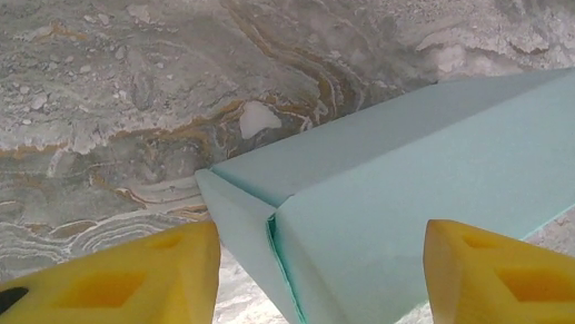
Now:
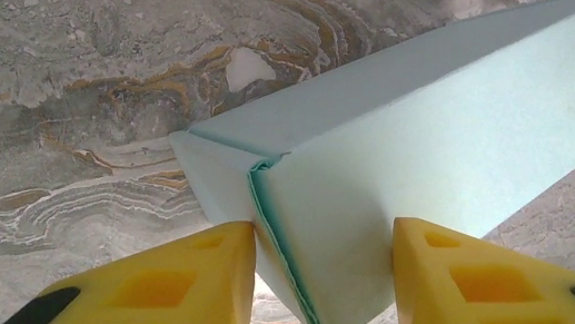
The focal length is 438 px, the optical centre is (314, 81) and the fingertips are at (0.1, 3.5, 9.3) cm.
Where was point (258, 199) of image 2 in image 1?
[271, 235]
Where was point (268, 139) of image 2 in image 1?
[276, 183]
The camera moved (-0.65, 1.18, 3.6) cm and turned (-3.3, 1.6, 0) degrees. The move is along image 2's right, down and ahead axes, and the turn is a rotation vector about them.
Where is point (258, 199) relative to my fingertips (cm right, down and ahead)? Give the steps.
Match in image 1: (271, 235)
Lens distortion: small
With the camera's turn undone = (271, 235) rotated by (3.3, -1.6, 0) degrees = (260, 208)
Parallax in y = 208 - 199 = 9 px, too small to triangulate
Depth ≈ 8.4 cm
Right of the camera = (x - centre x) × depth / focal length = (258 - 314) × 8.4 / 438 = -1.1 cm
Down from the camera = (y - centre y) × depth / focal length = (199 - 81) × 8.4 / 438 = 2.3 cm
From the fingertips = (right, down, depth) - fingertips = (-1.1, 2.3, 8.4) - (0.1, 3.5, 9.3) = (-1.2, -1.2, -0.9) cm
Is that point where the fingertips would close? maybe
